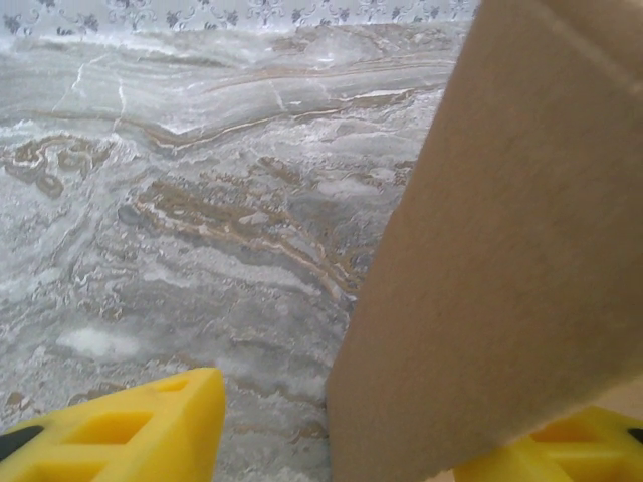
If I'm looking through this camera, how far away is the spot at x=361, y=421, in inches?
4.6 inches.
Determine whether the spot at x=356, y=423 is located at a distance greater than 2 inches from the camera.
Yes.
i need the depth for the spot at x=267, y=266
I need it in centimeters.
20.7 centimeters.
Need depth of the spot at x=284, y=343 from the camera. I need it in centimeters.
18.5 centimeters.
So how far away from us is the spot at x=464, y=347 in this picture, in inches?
2.5 inches.
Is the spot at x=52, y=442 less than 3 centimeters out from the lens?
No.
